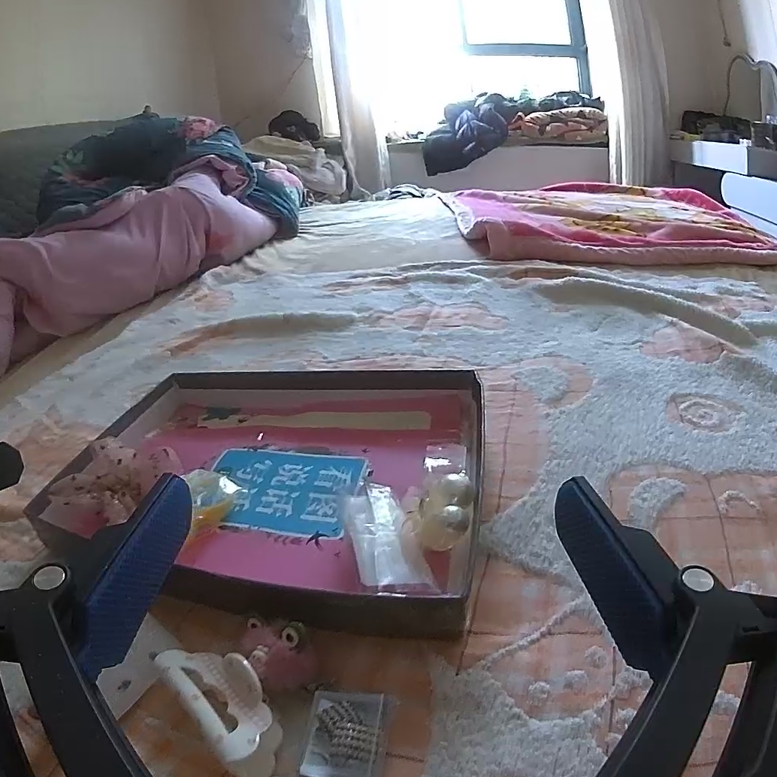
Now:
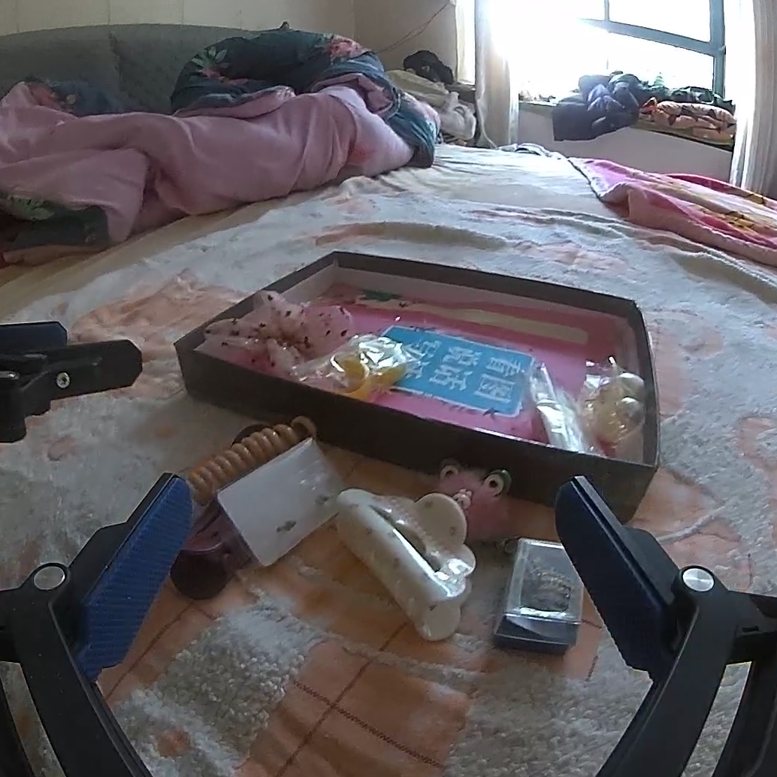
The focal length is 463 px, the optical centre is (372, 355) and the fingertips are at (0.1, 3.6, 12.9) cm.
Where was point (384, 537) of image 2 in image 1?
[189, 699]
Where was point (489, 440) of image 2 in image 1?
[287, 592]
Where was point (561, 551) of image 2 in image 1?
[358, 701]
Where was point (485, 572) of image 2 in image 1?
[294, 719]
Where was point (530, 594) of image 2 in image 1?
[327, 746]
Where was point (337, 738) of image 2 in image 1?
out of view
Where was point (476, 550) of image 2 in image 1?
[276, 704]
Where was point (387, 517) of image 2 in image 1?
[195, 678]
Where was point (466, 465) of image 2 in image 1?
[269, 617]
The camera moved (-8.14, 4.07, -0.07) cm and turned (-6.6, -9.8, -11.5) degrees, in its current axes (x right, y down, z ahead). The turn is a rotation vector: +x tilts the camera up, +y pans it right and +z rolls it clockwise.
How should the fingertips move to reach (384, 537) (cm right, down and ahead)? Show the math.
In image 1: (189, 699)
Lens distortion: too large to triangulate
Estimated depth: about 17.3 cm
Right of the camera: about 0.5 cm
Down from the camera: about 7.2 cm
Offset = (right, down, depth) - fingertips = (0.5, 7.2, 17.3) - (0.1, 3.6, 12.9) = (0.4, 3.6, 4.4) cm
Is that point where the fingertips would close? no
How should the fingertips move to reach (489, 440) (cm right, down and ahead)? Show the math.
In image 1: (287, 592)
Lens distortion: too large to triangulate
Estimated depth: about 21.2 cm
Right of the camera: about 5.6 cm
Down from the camera: about 4.1 cm
Offset = (right, down, depth) - fingertips = (5.6, 4.1, 21.2) - (0.1, 3.6, 12.9) = (5.5, 0.5, 8.3) cm
Is that point where the fingertips would close? no
